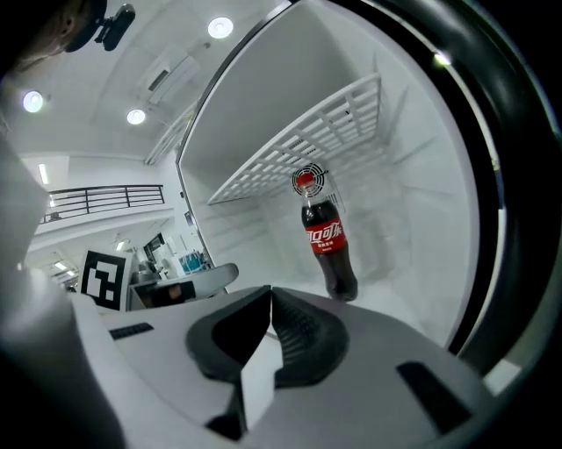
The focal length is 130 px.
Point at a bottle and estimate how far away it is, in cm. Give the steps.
Pixel: (320, 217)
Endpoints: (310, 243), (342, 232)
Size in pixels = √((342 − 310)² + (243 − 232)²) = 34 px
Real size ≈ 5.4 cm
Depth = focal length × real size ÷ size in pixels = 130 × 5.4 ÷ 34 = 20.6 cm
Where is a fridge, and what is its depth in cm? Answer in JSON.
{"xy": [291, 112], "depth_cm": 21.6}
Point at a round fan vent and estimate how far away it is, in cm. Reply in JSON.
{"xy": [313, 168], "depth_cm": 28.2}
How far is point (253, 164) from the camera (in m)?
0.193
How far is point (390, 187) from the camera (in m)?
0.206
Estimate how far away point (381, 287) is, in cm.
24.3
